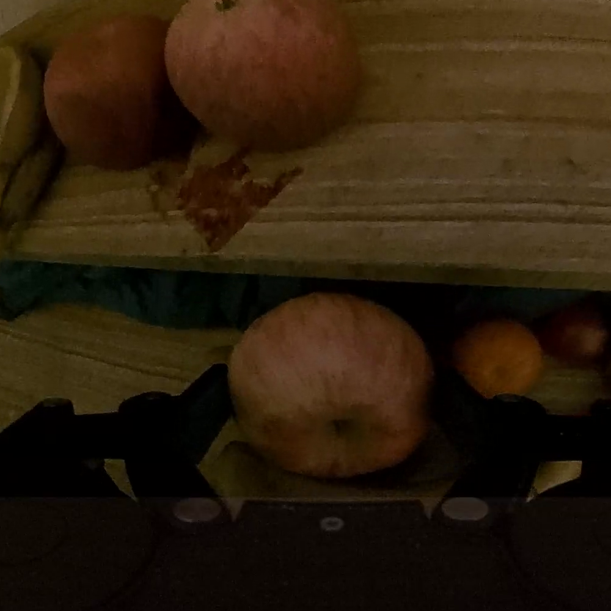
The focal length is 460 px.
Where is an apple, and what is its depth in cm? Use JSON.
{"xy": [328, 377], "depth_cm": 11.0}
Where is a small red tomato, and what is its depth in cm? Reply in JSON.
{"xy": [572, 336], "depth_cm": 15.0}
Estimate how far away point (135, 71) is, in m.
0.15
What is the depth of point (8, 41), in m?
0.19
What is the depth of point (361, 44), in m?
0.18
